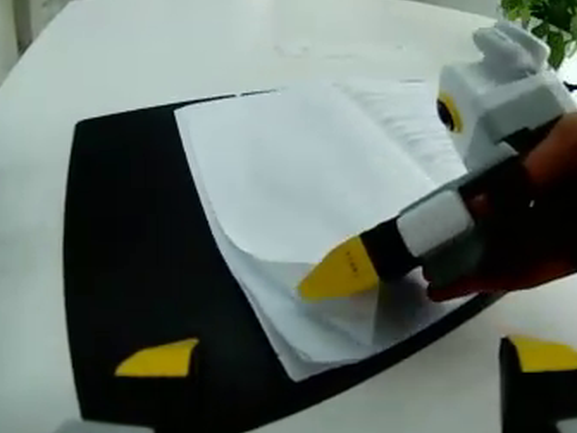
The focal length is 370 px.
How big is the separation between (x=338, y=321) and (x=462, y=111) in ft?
0.459

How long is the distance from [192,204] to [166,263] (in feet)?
0.181

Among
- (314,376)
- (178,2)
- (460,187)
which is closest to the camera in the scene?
(460,187)

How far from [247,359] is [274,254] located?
7.5 cm

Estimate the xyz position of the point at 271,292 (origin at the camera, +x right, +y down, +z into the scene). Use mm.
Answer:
(-11, 45, 214)

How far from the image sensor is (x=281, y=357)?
186 mm

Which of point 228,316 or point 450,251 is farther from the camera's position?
point 228,316

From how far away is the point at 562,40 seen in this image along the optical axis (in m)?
0.602

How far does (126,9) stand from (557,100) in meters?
0.839

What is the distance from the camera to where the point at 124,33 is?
0.535m

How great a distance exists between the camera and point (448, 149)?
13.35 inches

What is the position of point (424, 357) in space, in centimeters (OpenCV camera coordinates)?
(7.6, 8.4, 18.9)

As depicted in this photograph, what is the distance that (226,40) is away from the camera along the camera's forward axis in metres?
0.529

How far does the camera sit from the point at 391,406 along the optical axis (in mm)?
168

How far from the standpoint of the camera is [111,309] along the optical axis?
0.638 ft

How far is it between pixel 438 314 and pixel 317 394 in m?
0.092

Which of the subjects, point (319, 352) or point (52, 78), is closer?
point (319, 352)

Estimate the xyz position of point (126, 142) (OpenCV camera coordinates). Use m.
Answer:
(-0.154, -0.064, 0.311)

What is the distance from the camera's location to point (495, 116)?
0.515 feet

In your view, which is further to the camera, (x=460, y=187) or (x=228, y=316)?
(x=228, y=316)

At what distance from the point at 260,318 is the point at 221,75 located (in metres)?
0.334

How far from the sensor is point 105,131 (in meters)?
0.320

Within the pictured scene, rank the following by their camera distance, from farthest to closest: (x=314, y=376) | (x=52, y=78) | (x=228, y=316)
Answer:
(x=52, y=78) > (x=228, y=316) > (x=314, y=376)
